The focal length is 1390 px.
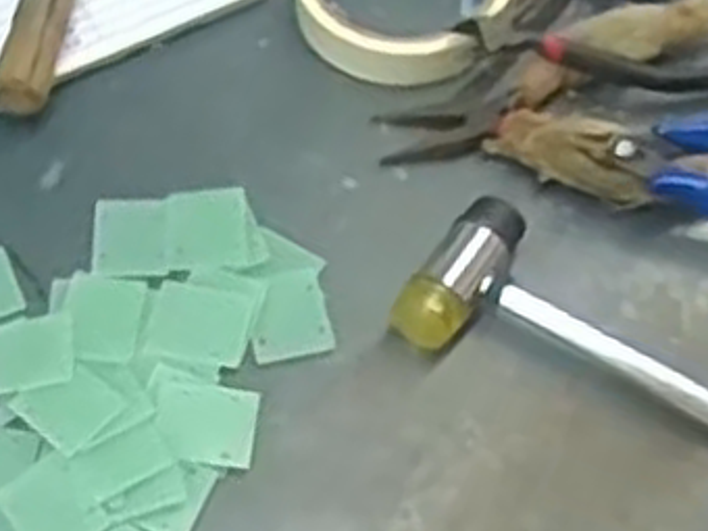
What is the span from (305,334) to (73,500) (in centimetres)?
10.5

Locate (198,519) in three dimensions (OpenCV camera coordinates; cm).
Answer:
(-5.3, 8.7, 47.3)

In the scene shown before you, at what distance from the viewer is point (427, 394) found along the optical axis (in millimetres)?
503

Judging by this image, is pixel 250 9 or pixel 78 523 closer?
pixel 78 523

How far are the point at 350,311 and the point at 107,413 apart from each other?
0.322ft

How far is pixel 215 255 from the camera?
0.525 meters

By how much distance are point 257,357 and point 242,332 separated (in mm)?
11

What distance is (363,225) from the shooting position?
21.11 inches

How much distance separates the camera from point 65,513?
0.469 meters

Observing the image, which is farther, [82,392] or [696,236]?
[696,236]

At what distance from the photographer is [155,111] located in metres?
0.566

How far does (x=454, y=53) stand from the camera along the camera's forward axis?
1.840 ft

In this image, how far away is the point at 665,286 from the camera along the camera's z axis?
21.12 inches

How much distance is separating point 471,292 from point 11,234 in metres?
0.179

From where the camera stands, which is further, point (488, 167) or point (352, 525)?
point (488, 167)

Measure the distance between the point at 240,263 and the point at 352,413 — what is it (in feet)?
0.238

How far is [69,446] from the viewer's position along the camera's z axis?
1.570 ft

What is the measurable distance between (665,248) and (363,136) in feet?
0.409

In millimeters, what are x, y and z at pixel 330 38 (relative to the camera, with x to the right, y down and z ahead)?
(-10, -92, 568)

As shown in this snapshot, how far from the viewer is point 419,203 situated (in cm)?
54.5

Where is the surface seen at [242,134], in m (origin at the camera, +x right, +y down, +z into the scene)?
(-0.045, -0.053, 0.563)
